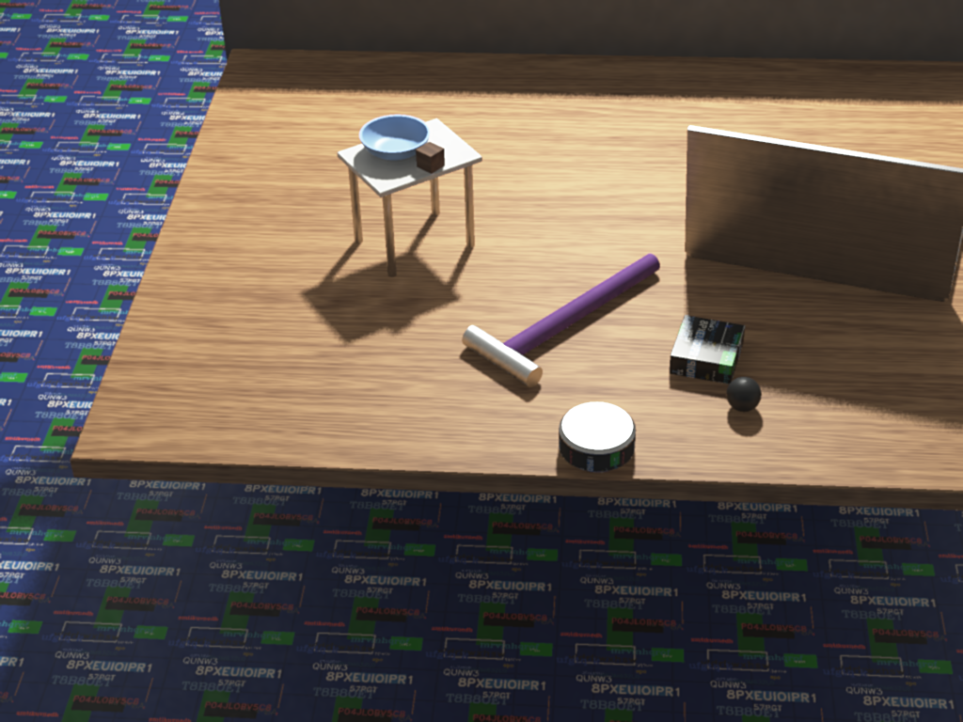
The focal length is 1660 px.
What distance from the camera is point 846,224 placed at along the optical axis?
2001 millimetres

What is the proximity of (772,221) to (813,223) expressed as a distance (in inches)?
1.96

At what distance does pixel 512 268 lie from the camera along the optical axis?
2120 millimetres

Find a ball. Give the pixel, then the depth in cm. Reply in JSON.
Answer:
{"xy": [744, 394], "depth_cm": 186.9}

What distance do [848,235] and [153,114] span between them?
2042 millimetres

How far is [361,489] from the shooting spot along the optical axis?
2.709m

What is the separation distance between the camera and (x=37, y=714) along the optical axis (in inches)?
93.16

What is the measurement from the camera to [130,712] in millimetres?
2365

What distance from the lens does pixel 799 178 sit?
6.470 feet

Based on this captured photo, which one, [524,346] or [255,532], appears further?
[255,532]

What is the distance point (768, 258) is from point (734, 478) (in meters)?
0.385

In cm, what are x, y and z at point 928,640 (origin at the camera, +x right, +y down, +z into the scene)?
(65.5, 41.0, 243.4)

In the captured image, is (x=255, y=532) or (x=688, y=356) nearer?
(x=688, y=356)

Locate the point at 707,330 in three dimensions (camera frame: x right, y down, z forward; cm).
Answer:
(26.8, -3.6, 196.7)

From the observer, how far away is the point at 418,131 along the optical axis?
209.8 cm

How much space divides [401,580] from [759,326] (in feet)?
2.628

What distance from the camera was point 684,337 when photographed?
6.425 ft

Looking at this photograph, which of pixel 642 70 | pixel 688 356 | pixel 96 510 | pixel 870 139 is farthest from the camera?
pixel 96 510

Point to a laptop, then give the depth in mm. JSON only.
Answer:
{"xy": [823, 212], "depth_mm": 2000}
